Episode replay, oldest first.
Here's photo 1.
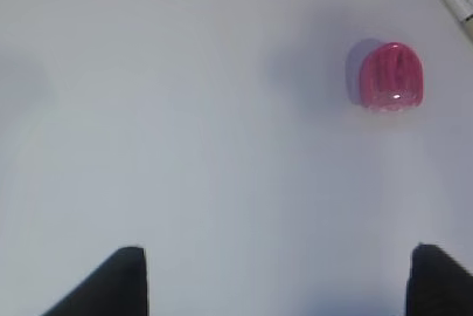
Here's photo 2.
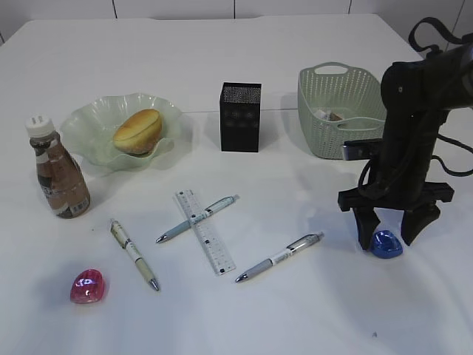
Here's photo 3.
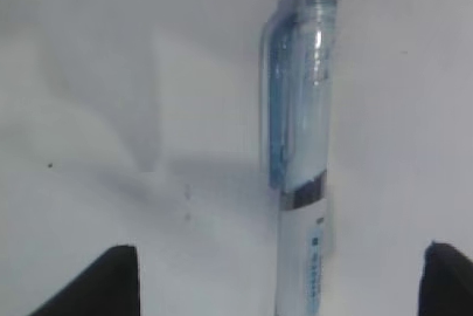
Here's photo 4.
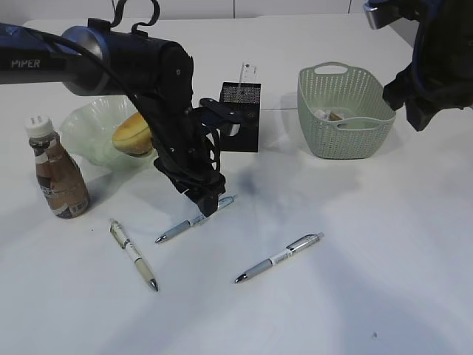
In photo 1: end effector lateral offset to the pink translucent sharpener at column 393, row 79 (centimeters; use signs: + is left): -7.2
